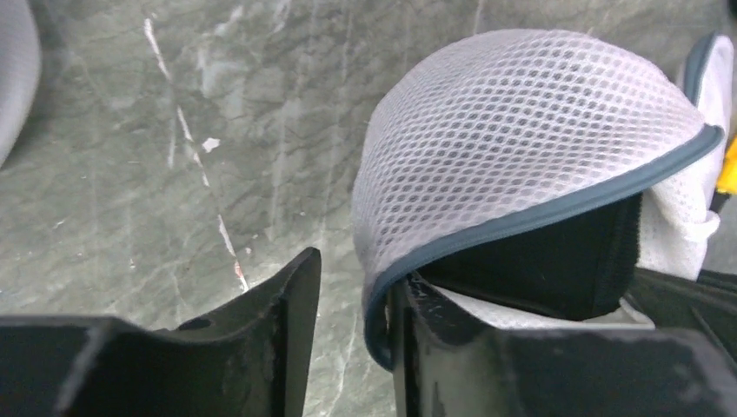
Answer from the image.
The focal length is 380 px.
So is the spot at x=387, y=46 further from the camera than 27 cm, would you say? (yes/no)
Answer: no
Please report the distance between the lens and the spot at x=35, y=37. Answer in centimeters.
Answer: The spot at x=35, y=37 sits about 14.7 cm away.
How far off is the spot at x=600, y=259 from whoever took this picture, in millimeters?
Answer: It's 185 mm away.
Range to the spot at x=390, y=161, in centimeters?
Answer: About 13.3 cm from the camera.
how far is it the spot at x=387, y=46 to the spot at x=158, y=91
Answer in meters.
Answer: It's about 0.120 m.
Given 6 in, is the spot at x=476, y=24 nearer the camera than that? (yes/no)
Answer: no
